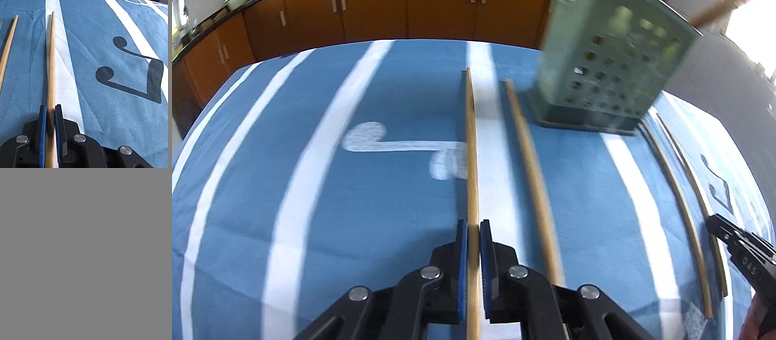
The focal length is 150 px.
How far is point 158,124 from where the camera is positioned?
0.455 feet

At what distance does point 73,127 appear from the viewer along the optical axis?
97 mm

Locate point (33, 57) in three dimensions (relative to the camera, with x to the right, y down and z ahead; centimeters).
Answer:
(-6.0, -3.2, 16.7)

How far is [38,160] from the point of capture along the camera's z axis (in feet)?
0.221

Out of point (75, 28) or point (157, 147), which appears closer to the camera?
point (157, 147)

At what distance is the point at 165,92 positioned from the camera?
164 millimetres

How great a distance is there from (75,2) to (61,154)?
282 mm

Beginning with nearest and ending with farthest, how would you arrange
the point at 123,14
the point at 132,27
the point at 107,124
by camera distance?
the point at 107,124 < the point at 132,27 < the point at 123,14

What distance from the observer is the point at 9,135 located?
112 millimetres

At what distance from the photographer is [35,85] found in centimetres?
14.6

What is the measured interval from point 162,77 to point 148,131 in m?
0.080

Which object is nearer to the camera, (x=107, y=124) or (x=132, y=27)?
(x=107, y=124)

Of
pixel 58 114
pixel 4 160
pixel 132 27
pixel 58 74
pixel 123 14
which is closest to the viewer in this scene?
pixel 4 160

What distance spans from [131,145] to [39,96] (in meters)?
0.099

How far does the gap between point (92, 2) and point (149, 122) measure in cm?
25.5

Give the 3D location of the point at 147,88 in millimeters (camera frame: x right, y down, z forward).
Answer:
(76, 6, 164)

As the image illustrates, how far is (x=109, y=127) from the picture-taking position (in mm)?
132

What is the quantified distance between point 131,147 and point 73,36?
0.519ft

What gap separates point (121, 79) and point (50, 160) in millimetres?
111

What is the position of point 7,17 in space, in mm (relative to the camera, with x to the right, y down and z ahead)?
(-128, -115, 213)

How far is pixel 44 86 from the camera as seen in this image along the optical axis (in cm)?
14.6

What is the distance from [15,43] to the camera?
0.585 ft

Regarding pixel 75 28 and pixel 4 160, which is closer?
pixel 4 160
